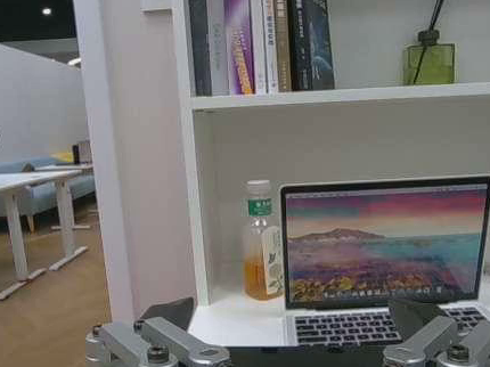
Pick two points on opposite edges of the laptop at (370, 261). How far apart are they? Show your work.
True span ≈ 29.6 cm
Edges: (284, 265), (482, 258)
Span in the image = √((482 − 284)² + (265 − 258)²) = 198 px
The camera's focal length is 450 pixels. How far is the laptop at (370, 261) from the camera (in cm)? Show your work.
Distance from the camera = focal length × true span ÷ span in the image = 450 × 29.6 ÷ 198 = 67.3 cm
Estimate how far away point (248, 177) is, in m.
0.96
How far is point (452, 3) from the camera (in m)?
0.90
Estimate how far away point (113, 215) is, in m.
0.98
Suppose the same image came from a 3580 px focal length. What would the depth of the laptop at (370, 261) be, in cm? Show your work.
Distance from the camera = focal length × true span ÷ span in the image = 3580 × 29.6 ÷ 198 = 535.2 cm
